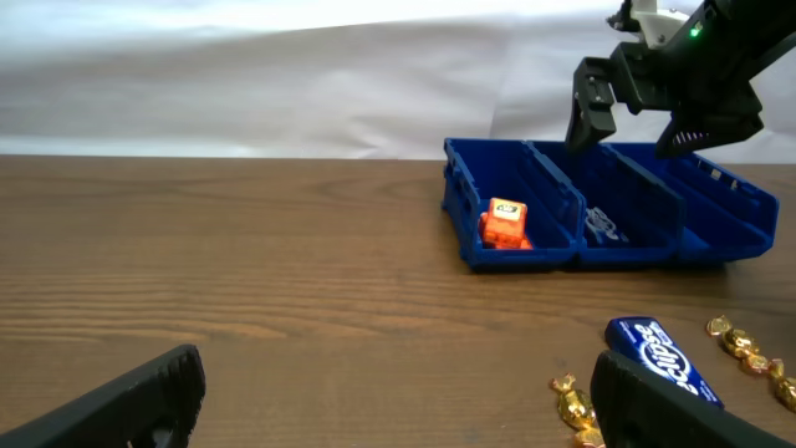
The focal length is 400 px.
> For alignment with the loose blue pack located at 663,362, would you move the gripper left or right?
right
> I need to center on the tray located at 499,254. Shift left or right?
right
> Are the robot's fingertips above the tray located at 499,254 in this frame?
no
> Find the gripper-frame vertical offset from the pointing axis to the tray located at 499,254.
116 millimetres down
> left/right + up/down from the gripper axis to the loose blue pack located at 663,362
184 millimetres to the right and 138 millimetres down
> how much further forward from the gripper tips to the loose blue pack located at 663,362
150 millimetres
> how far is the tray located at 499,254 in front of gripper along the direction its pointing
255 millimetres
